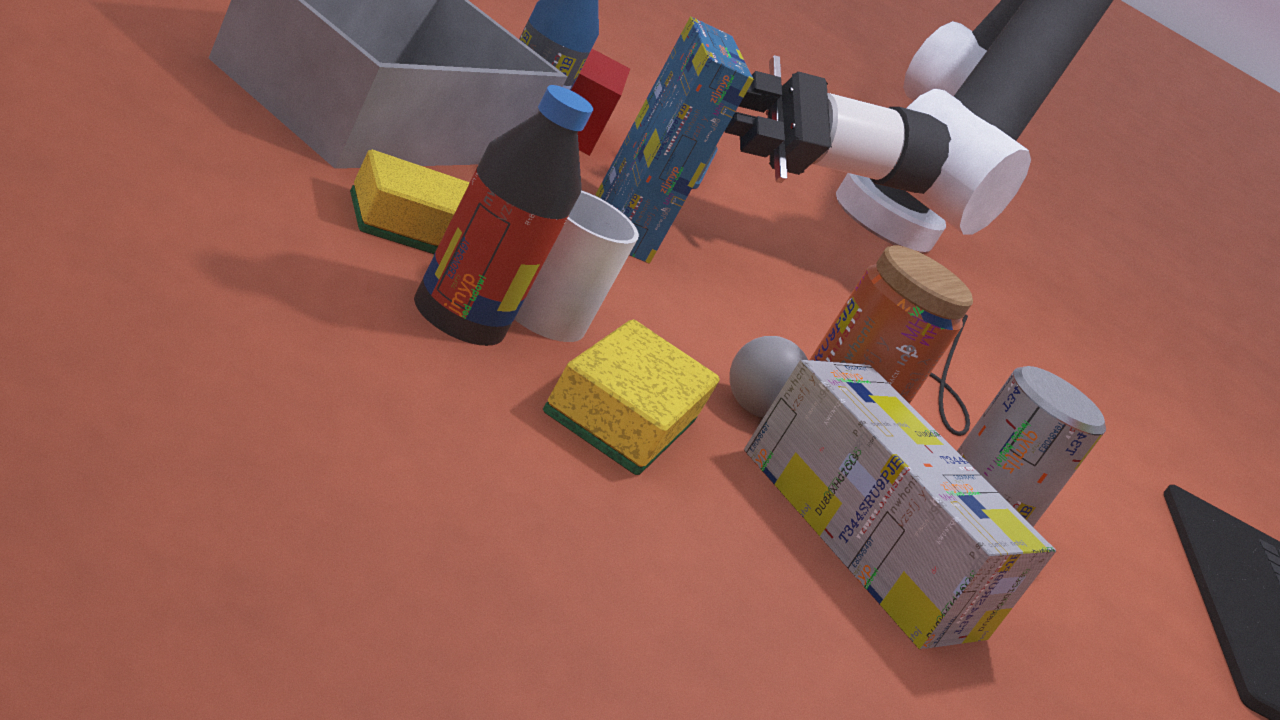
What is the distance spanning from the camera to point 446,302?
3.068 ft

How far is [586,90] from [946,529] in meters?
0.583

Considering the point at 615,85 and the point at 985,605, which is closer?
the point at 985,605

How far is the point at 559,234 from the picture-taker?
97.5 cm

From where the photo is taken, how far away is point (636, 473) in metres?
0.907

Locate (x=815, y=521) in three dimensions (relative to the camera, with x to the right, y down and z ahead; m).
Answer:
(0.110, 0.101, 0.958)

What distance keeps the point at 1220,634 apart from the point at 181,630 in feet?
2.595

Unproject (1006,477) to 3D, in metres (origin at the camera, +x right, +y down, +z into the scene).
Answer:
(0.251, 0.080, 1.044)

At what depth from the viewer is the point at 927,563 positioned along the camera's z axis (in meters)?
0.896

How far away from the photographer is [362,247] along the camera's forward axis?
0.984 meters

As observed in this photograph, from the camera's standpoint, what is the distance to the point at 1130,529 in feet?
3.996

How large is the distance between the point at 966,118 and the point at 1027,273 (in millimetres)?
451

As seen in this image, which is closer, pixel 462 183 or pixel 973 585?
pixel 973 585

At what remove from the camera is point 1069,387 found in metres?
1.074

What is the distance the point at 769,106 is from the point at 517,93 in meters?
0.221

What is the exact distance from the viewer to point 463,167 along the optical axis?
1178mm

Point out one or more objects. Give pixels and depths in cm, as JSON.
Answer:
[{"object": "box", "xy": [897, 504], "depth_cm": 91.4}, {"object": "sponge", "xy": [631, 395], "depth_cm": 90.7}]

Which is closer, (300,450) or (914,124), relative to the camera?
(300,450)
